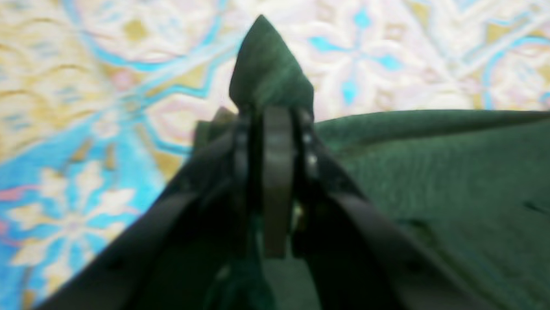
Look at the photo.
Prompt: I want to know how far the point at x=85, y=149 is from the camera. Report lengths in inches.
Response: 7.1 inches

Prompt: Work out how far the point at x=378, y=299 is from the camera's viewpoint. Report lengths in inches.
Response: 2.5 inches

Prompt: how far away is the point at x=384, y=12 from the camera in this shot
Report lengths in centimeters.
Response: 21.6 centimeters

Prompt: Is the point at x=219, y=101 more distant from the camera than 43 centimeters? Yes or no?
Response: no

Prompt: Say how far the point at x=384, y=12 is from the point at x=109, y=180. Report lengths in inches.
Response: 7.3 inches

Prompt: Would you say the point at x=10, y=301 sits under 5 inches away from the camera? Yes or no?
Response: no

